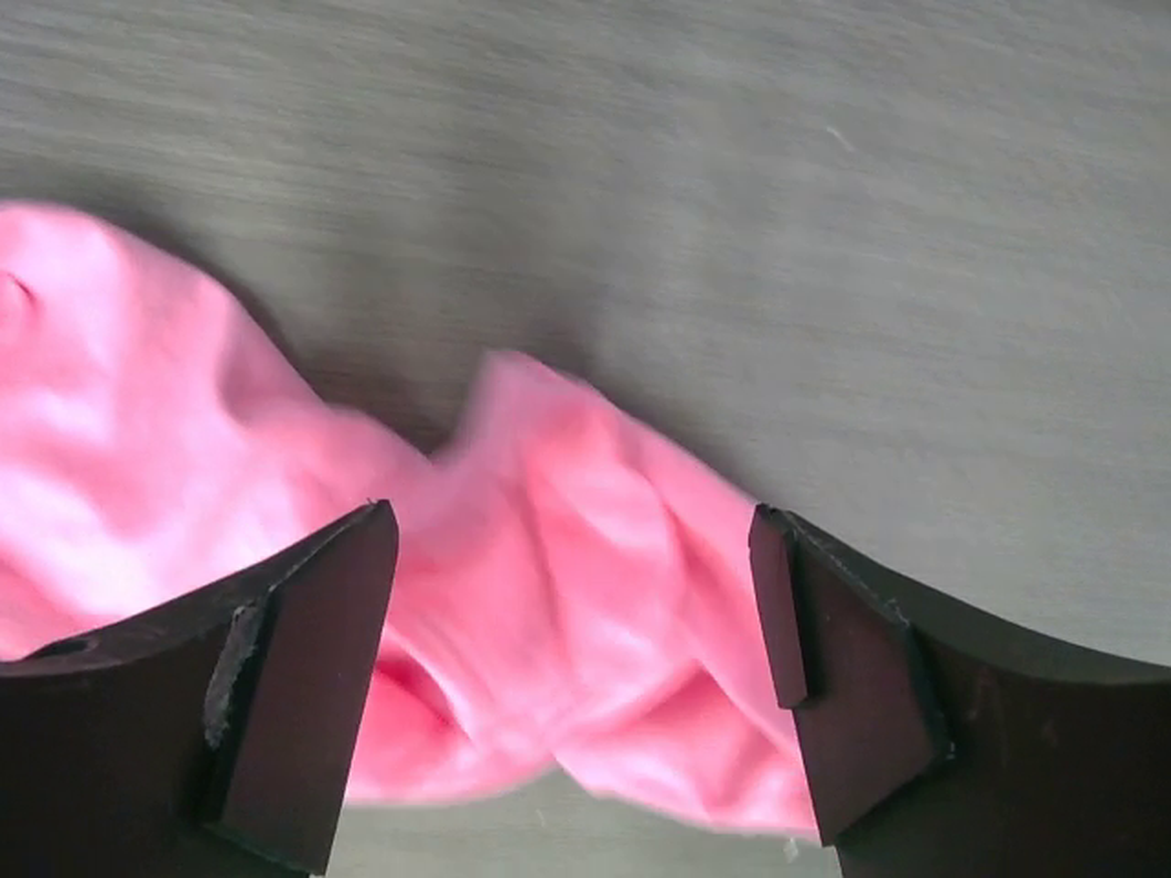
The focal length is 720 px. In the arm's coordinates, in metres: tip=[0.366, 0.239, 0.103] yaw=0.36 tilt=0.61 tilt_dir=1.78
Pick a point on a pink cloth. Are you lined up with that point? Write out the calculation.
Pink cloth: at (571, 630)
Where the gripper would land if lowered straight down: (559, 457)
Gap right in the picture: about 0.003 m
Gap up in the picture: about -0.050 m
Picture right, in the arm's axes = (cos(yaw), sin(yaw)) = (cos(0.36), sin(0.36)) = (0.936, 0.352)
Picture up, in the arm's axes = (-sin(yaw), cos(yaw)) = (-0.352, 0.936)
Move = gap right * picture right + gap up * picture up = 0.003 * (0.936, 0.352) + (-0.050) * (-0.352, 0.936) = (0.020, -0.046) m
Goal = tip + move = (0.366, 0.239) + (0.020, -0.046) = (0.386, 0.193) m
Distance to move = sqrt(0.020^2 + (-0.046)^2) = 0.050 m
Lined up (within 0.02 m)? 0.050 >= 0.02, so no
